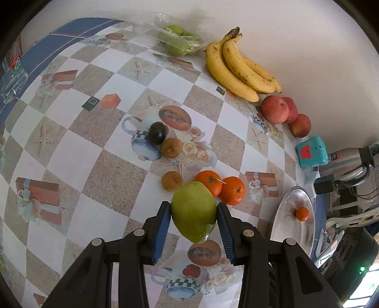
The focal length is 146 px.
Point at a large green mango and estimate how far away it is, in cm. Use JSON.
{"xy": [193, 211], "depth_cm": 10.4}
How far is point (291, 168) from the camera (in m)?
0.311
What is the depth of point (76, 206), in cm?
12.6
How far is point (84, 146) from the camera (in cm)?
14.7
